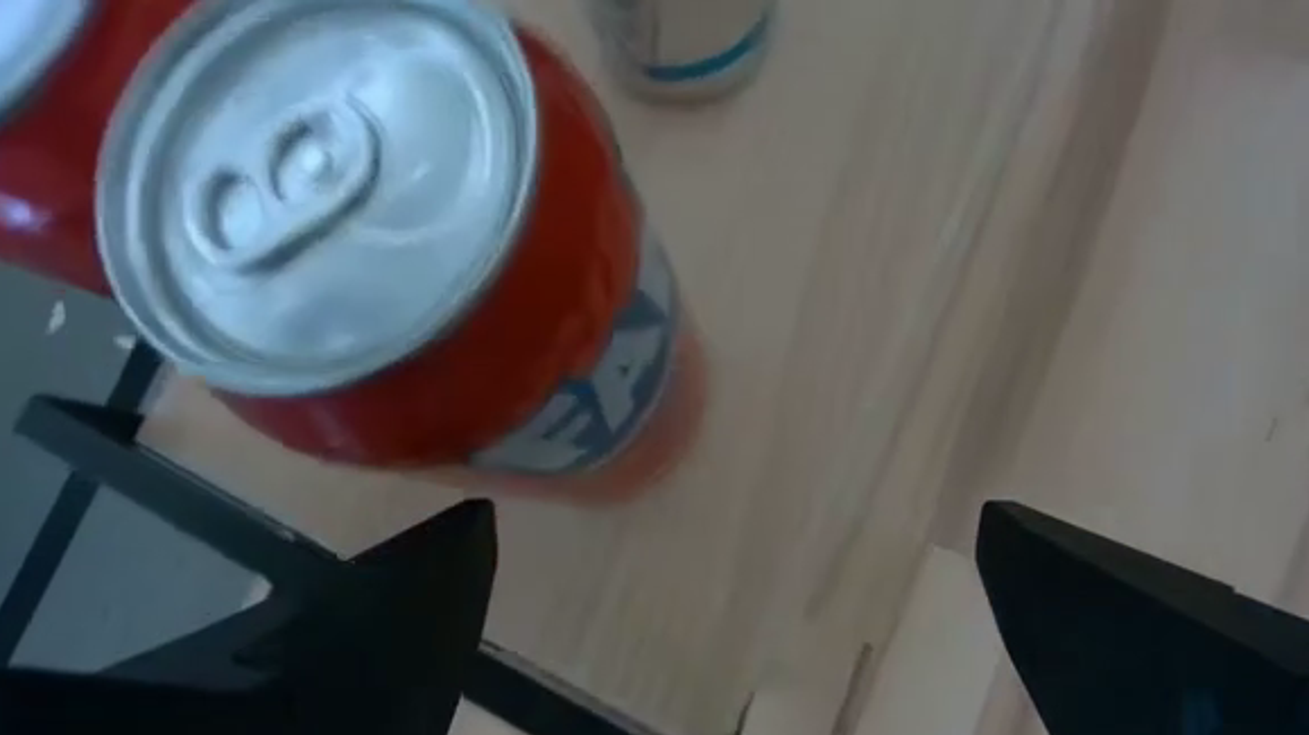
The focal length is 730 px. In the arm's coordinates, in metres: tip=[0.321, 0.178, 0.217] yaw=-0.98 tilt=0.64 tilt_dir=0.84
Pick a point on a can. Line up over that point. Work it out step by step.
Can: at (387, 258)
Where the gripper would land: (781, 570)
Gap right in the image ≈ -0.033 m
Gap up in the image ≈ 0.024 m
Image right, in the arm's axes = (cos(yaw), sin(yaw)) = (cos(-0.98), sin(-0.98)) = (0.557, -0.830)
Image up, in the arm's axes = (-sin(yaw), cos(yaw)) = (0.830, 0.557)
Move = gap right × image right + gap up × image up = -0.033 × (0.557, -0.830) + 0.024 × (0.830, 0.557) = (0.002, 0.041) m
New position = tip + move = (0.321, 0.178) + (0.002, 0.041) = (0.323, 0.219) m
Distance to move = √(0.002² + 0.041²) = 0.041 m
Lined up to begin with (within 0.02 m)? 0.041 ≥ 0.02, so no
